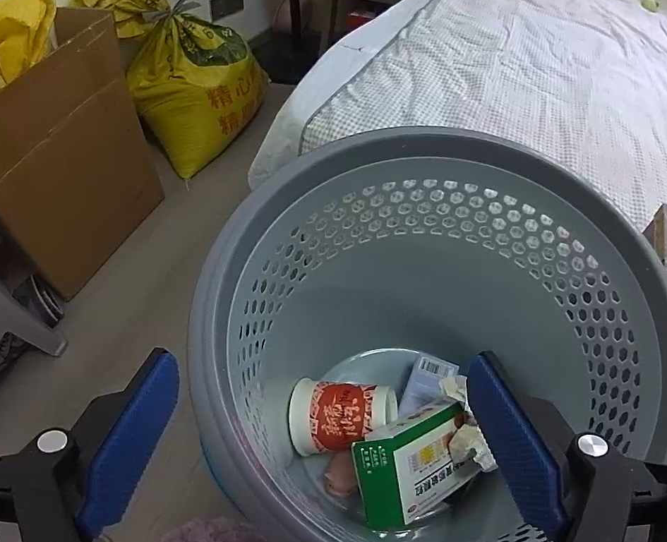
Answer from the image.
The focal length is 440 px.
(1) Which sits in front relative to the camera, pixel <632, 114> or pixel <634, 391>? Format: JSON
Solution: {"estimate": "pixel <634, 391>"}
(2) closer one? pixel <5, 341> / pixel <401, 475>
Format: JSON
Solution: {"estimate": "pixel <401, 475>"}
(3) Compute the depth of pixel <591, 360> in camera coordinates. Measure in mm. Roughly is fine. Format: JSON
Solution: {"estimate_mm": 260}
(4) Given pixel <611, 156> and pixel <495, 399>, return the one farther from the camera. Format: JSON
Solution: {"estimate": "pixel <611, 156>"}
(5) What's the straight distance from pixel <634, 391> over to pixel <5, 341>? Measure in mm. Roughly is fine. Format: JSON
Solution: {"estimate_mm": 1052}
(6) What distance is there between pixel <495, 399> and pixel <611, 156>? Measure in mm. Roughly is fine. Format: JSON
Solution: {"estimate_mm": 493}
